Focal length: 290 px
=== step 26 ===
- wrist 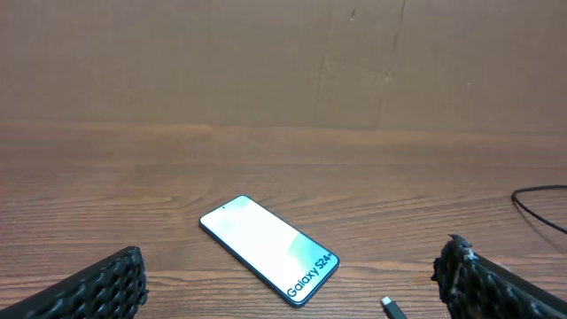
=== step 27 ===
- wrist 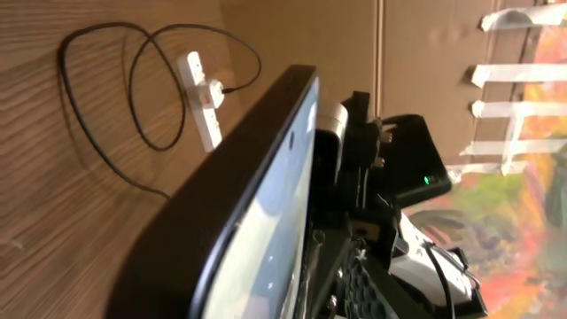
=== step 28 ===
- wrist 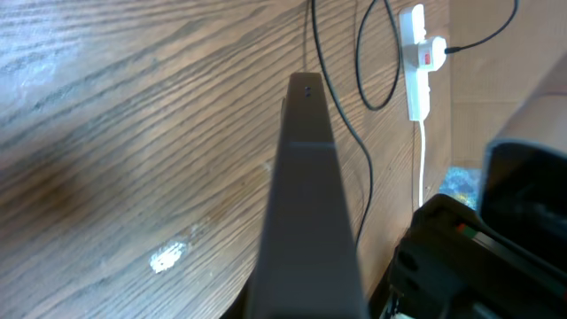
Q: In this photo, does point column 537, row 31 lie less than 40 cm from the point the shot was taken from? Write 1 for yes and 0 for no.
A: 0
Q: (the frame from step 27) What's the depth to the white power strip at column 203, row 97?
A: around 55.2 cm
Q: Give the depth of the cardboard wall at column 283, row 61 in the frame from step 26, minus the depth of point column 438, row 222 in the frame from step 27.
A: -54.0 cm
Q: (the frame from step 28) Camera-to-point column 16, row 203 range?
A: around 14.3 cm
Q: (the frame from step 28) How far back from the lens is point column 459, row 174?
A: around 93.0 cm
